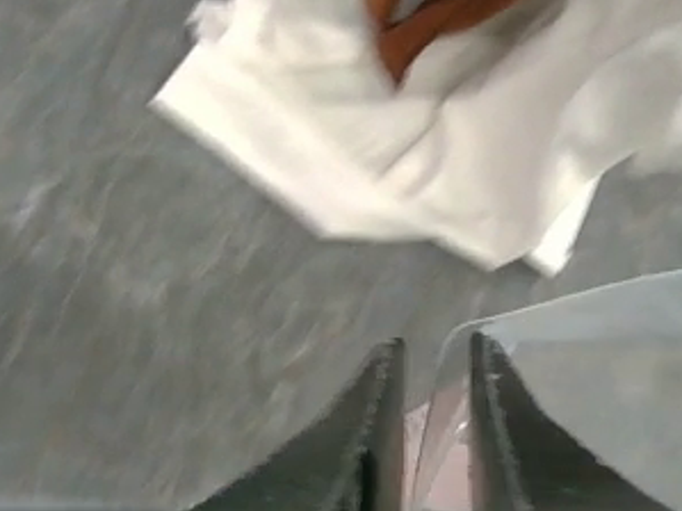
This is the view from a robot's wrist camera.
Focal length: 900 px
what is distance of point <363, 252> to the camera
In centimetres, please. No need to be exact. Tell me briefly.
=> Point <363, 252> appears at a camera distance of 51cm.
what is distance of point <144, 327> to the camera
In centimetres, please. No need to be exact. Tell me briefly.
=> Point <144, 327> appears at a camera distance of 45cm.
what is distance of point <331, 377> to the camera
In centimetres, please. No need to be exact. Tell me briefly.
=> Point <331, 377> appears at a camera distance of 47cm.
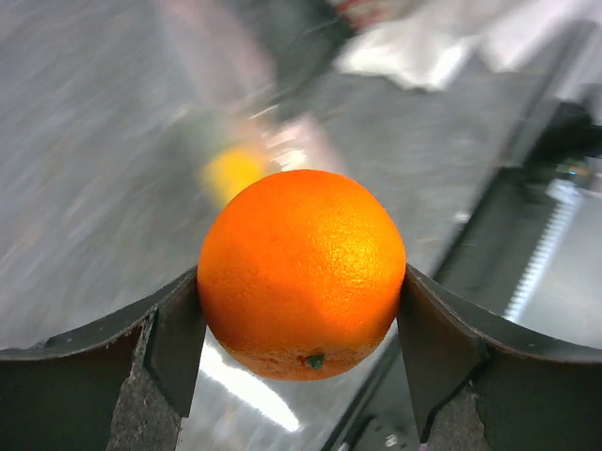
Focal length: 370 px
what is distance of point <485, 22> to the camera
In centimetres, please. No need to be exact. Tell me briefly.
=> Point <485, 22> appears at a camera distance of 60cm.
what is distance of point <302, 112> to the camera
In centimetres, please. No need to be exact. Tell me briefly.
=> Point <302, 112> appears at a camera distance of 53cm.
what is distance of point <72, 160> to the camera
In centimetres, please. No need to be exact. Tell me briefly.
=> Point <72, 160> appears at a camera distance of 45cm.
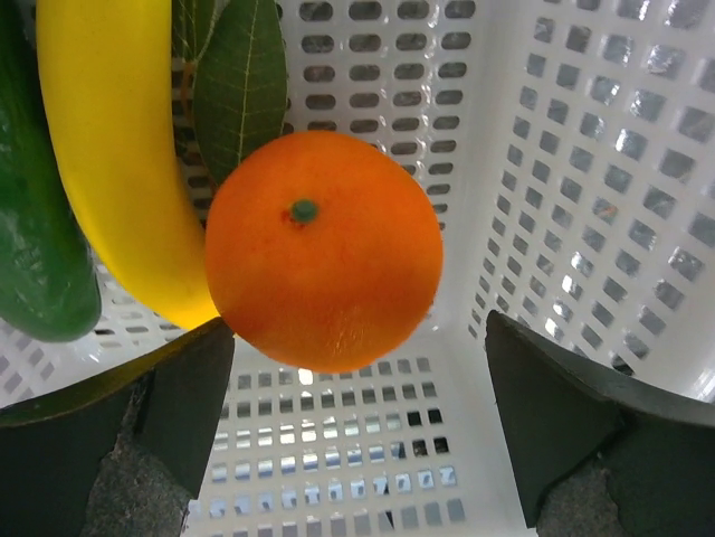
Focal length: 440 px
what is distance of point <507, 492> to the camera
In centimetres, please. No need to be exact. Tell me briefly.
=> Point <507, 492> appears at a camera distance of 19cm.
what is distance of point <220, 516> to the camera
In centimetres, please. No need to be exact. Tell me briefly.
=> Point <220, 516> appears at a camera distance of 18cm.
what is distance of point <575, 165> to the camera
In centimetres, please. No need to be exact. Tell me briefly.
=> Point <575, 165> appears at a camera distance of 14cm.
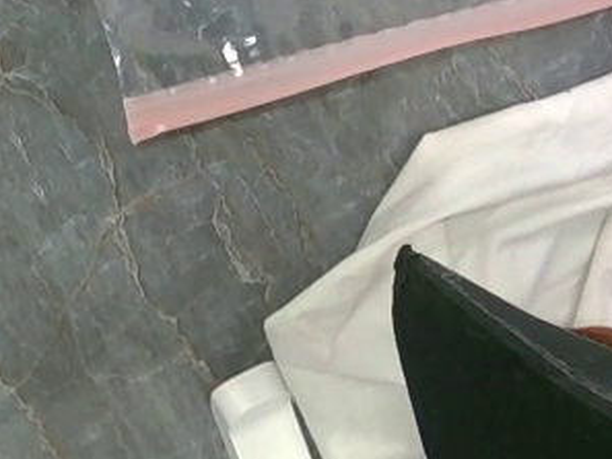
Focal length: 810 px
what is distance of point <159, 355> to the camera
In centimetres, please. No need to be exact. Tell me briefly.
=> Point <159, 355> appears at a camera distance of 33cm.
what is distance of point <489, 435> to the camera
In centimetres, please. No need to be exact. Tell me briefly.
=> Point <489, 435> appears at a camera distance of 11cm.
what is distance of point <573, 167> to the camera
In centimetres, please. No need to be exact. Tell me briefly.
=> Point <573, 167> appears at a camera distance of 36cm.
